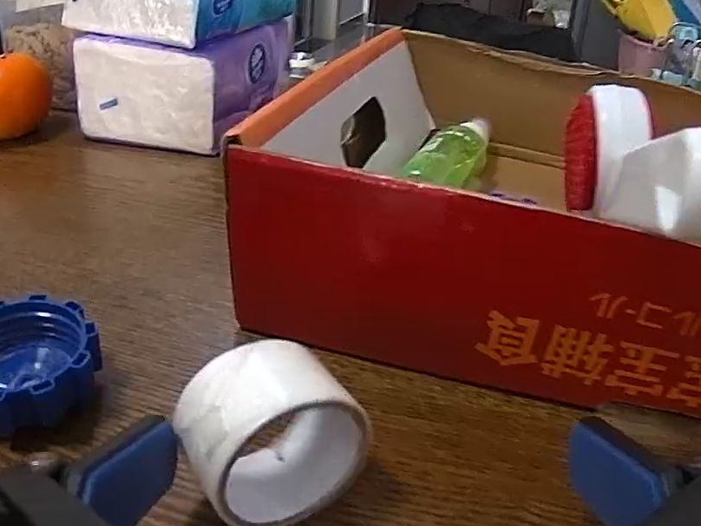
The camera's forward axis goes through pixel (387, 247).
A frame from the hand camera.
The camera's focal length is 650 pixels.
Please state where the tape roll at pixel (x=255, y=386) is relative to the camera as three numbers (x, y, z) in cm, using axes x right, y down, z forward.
(-2.8, 2.7, 14.6)
